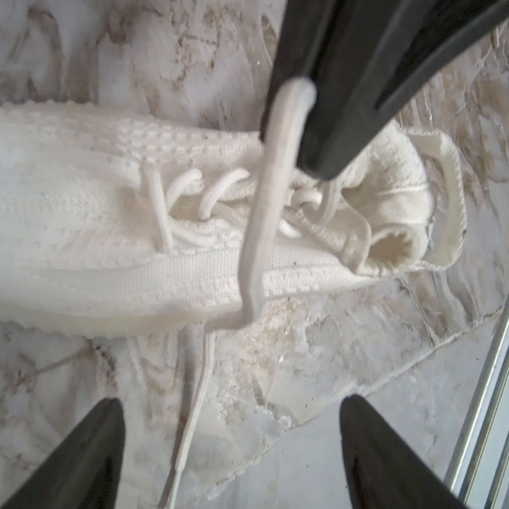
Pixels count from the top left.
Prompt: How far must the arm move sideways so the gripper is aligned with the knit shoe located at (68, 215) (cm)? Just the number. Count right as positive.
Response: -5.8

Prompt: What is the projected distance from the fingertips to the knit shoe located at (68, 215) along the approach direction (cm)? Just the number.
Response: 4.4

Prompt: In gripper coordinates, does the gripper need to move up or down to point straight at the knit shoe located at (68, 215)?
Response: up

